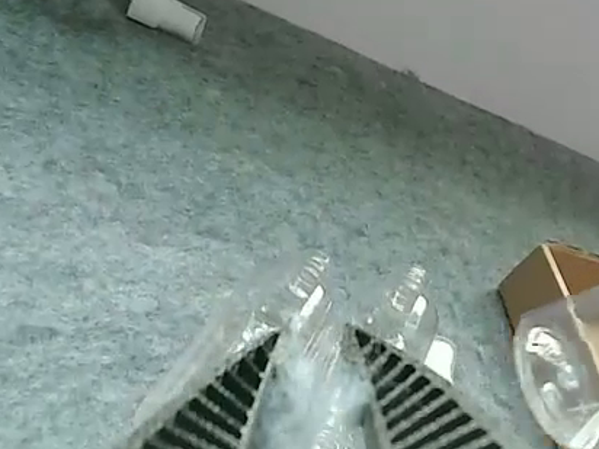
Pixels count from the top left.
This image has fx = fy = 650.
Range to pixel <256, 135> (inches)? 14.8 in.
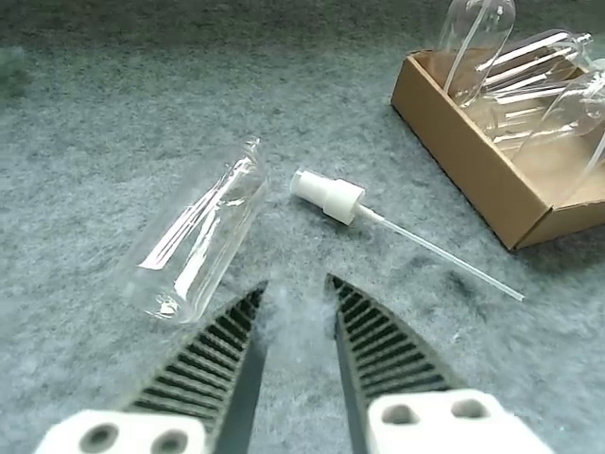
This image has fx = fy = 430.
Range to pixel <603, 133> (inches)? 13.3 in.
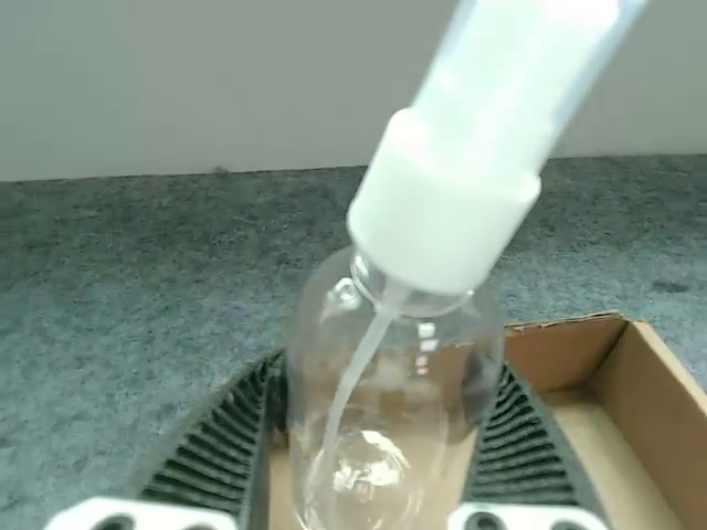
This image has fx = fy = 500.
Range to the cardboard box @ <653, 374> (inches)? 7.0 in.
